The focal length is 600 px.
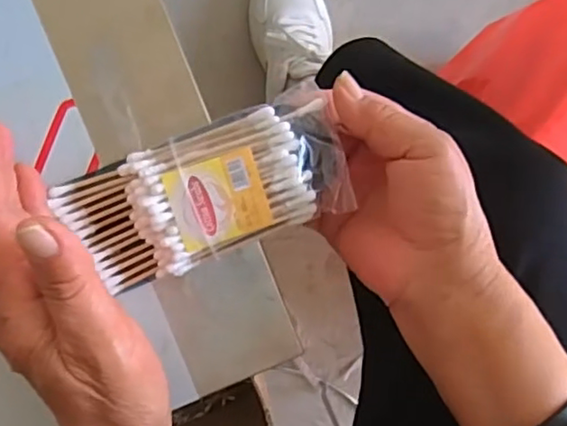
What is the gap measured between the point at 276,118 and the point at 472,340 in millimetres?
133

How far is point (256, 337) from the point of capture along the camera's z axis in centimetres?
30.6

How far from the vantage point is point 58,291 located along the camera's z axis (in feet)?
0.711

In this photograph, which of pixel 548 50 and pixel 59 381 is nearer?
pixel 59 381

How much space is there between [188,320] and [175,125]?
0.319 ft

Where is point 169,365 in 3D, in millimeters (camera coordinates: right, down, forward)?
(-57, 76, 301)

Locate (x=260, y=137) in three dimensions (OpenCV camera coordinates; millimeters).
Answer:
(-11, -35, 281)

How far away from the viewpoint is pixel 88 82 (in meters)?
0.286

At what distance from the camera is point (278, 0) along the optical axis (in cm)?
68.2

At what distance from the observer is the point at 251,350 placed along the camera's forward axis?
306mm

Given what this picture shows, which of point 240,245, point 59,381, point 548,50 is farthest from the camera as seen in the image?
point 548,50

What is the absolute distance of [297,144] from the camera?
284mm

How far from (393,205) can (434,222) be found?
0.022m

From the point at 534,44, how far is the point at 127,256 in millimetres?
473

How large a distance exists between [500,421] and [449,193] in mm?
99

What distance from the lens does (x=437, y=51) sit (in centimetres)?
76.4

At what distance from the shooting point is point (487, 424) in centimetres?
26.4

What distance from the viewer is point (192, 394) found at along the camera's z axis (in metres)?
0.303

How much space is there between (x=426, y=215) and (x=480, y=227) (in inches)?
0.96

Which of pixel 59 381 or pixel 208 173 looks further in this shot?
pixel 208 173

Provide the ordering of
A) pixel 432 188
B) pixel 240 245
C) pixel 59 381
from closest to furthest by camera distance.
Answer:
pixel 59 381, pixel 432 188, pixel 240 245

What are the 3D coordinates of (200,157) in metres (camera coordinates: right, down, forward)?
(-0.039, -0.026, 0.280)

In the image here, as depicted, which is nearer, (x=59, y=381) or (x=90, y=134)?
(x=59, y=381)
